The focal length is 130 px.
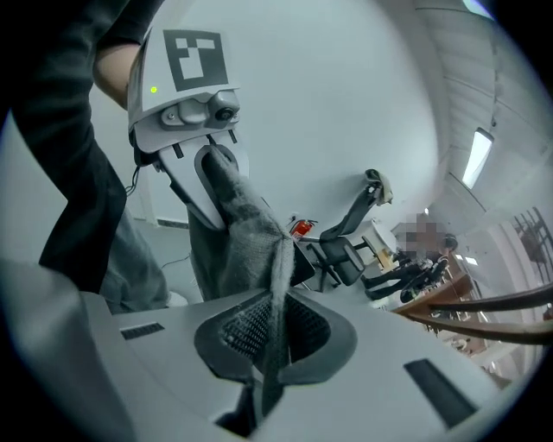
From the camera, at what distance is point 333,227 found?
4.431 feet

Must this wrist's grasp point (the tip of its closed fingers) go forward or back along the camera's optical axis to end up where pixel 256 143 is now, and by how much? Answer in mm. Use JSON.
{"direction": "forward", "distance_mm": 661}

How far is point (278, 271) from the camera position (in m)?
0.106

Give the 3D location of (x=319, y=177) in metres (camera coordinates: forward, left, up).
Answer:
(1.066, -0.350, 0.386)

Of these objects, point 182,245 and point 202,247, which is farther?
point 182,245

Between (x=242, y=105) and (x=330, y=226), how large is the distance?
161.4cm

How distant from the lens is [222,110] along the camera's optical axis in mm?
86

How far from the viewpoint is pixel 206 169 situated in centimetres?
12.2

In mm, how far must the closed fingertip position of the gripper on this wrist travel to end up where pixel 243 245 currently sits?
44

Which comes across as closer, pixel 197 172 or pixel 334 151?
pixel 197 172

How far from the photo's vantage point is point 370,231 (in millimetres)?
1606

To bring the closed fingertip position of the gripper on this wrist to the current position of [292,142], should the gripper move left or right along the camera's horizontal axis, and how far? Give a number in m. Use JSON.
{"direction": "right", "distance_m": 0.101}

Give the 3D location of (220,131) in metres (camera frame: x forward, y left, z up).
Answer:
(0.117, 0.062, 0.097)

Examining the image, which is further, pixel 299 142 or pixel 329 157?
pixel 329 157

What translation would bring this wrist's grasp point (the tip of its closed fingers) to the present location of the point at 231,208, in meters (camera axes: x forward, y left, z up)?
(0.014, 0.039, 0.066)

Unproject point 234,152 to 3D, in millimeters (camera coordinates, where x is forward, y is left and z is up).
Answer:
(136, 51, 81)

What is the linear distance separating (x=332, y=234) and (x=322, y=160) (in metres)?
0.693

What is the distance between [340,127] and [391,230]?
117.87 inches

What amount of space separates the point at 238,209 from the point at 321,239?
129.0 centimetres

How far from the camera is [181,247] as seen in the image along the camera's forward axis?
100.2cm

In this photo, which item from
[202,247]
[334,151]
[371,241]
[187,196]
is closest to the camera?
[187,196]

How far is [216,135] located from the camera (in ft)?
0.373

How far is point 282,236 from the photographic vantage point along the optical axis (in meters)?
0.116

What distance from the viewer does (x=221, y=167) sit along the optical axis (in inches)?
4.51

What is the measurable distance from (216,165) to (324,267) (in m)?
1.617

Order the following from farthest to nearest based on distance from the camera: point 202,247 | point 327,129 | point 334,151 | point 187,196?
point 334,151 > point 327,129 > point 202,247 > point 187,196

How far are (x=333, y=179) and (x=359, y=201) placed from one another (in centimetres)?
30.3
